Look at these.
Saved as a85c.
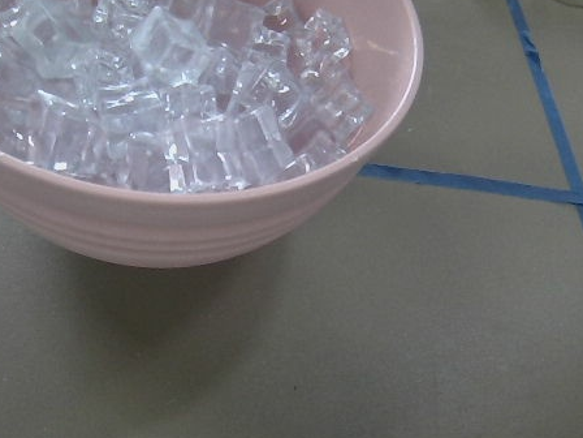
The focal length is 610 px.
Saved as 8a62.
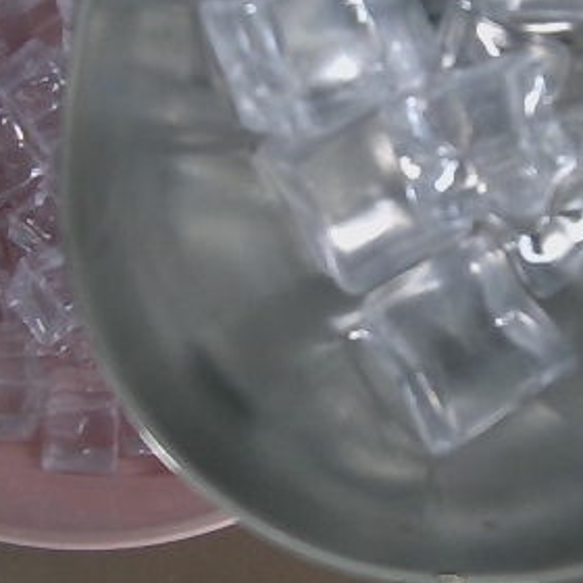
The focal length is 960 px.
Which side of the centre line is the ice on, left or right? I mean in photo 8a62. Right
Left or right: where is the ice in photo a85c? Left
